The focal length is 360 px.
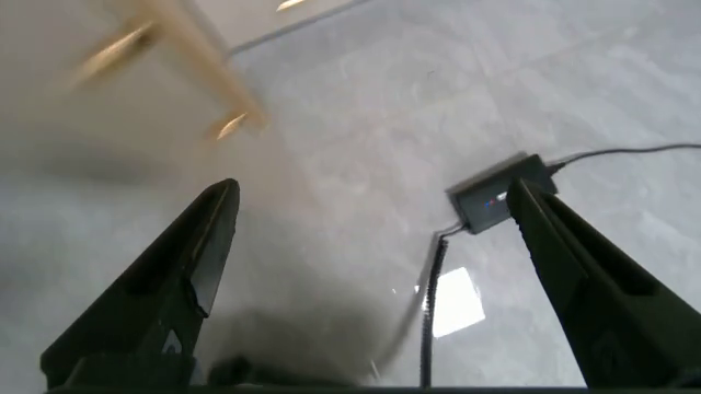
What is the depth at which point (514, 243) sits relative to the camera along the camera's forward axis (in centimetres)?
77.6

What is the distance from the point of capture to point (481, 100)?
81.3cm

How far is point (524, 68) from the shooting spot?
0.82 meters

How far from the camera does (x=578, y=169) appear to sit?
0.78 meters

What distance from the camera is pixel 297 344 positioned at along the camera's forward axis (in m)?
0.78

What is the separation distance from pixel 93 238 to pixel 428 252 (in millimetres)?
743

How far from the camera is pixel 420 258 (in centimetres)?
78.4

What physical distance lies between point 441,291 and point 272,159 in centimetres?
47.3

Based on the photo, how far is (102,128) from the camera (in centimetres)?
77.3

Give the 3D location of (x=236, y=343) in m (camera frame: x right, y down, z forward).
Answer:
(-0.249, 0.325, 0.782)

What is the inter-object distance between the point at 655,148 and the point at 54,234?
1344 millimetres

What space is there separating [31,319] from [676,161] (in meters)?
1.48

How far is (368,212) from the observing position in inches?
31.37

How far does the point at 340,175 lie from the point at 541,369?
1.978 feet

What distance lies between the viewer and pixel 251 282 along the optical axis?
790 millimetres

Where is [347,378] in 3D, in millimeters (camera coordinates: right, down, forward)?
(-2, 396, 769)

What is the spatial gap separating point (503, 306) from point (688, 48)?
71.8cm

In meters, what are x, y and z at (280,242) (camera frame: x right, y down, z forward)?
(-0.151, 0.103, 0.793)
